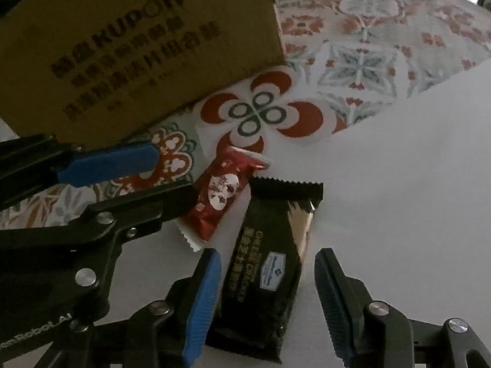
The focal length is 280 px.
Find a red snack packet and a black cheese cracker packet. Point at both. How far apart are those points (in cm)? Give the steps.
Red snack packet: at (222, 194), depth ~ 14.8 cm
Black cheese cracker packet: at (267, 267), depth ~ 12.7 cm
Offset across the image ~ 4.1 cm
Depth offset = 14.8 - 12.7 = 2.1 cm
Total distance = sqrt(offset across the image**2 + depth offset**2) = sqrt(4.1**2 + 2.1**2) = 4.6 cm
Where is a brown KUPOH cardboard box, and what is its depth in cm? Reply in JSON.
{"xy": [136, 36], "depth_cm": 15.4}
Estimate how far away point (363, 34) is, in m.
0.23
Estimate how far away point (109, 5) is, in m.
0.13
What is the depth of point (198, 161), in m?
0.19
